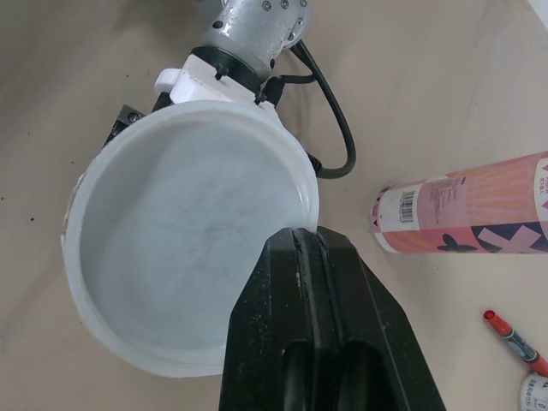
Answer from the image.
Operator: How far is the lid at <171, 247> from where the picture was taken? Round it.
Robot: 0.10 meters.
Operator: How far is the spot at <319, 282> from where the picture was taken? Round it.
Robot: 0.07 meters.
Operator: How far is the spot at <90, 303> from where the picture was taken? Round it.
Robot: 0.08 meters.
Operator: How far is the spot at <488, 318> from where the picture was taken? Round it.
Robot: 0.36 meters.
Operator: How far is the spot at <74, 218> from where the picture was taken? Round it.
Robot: 0.07 meters.
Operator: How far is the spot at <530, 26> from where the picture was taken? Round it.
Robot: 0.48 meters.
